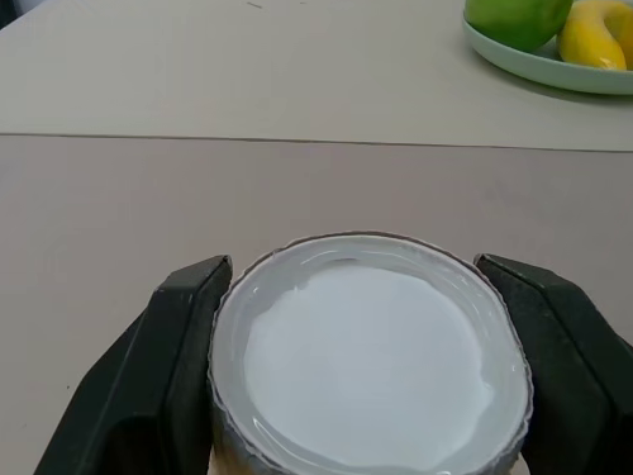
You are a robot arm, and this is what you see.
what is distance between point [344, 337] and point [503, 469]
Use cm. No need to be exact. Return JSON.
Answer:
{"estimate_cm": 3}
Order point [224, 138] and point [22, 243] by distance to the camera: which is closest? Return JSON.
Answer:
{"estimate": "point [22, 243]"}
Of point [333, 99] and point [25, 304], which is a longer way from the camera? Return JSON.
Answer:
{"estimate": "point [333, 99]"}
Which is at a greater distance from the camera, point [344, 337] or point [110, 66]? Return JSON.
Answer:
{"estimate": "point [110, 66]"}
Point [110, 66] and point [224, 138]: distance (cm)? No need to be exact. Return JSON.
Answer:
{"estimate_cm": 16}
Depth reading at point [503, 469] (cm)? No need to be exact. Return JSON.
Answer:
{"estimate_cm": 7}
